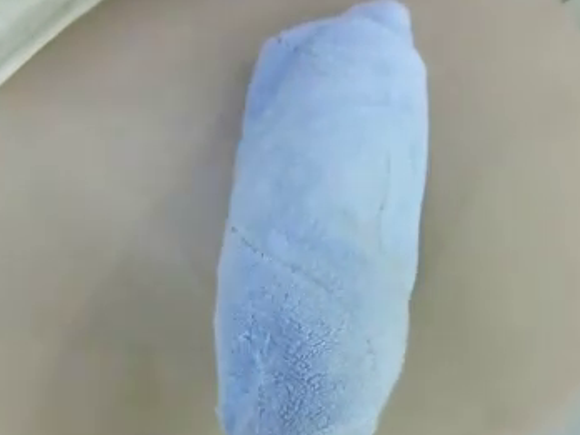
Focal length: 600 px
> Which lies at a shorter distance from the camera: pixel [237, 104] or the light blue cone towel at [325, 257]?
The light blue cone towel at [325, 257].
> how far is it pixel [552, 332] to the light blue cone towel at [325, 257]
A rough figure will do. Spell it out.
Twenty-one centimetres.
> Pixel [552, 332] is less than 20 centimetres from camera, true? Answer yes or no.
No.
